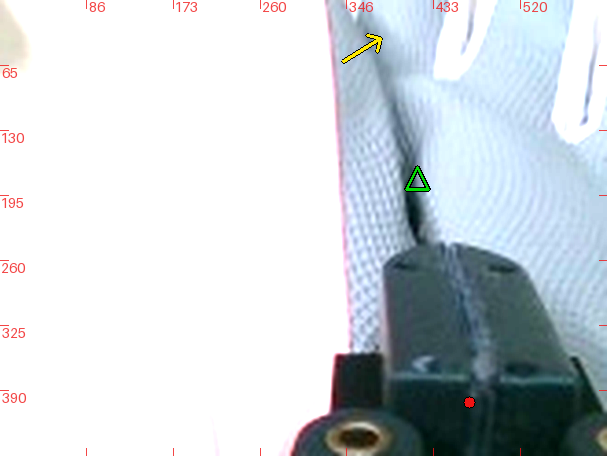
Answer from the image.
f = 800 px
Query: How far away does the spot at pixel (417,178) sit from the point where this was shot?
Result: 7 inches
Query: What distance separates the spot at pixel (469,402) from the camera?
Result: 3 inches
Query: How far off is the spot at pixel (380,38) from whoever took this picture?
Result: 8 inches
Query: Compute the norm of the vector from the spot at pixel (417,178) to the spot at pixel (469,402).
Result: 4 inches
